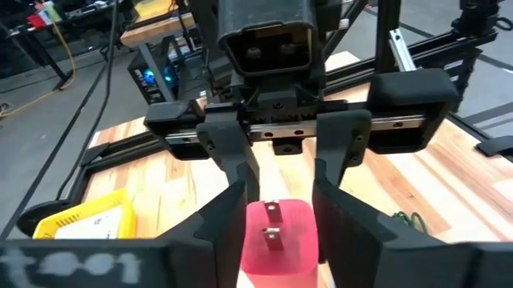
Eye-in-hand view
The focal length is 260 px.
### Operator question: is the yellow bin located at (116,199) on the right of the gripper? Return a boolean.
False

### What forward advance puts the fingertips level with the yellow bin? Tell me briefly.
About 28.8 centimeters, forward only.

